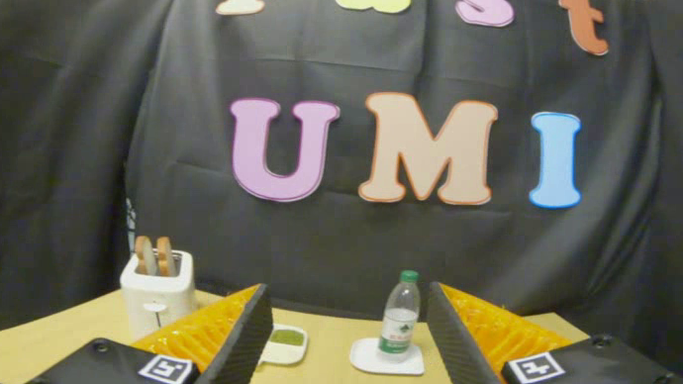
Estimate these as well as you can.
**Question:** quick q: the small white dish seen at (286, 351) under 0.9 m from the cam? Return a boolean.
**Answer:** True

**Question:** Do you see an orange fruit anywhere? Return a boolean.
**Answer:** False

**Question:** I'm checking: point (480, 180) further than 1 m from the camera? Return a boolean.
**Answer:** False

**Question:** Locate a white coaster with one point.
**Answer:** (372, 358)

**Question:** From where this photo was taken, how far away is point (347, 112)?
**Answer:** Approximately 0.788 m

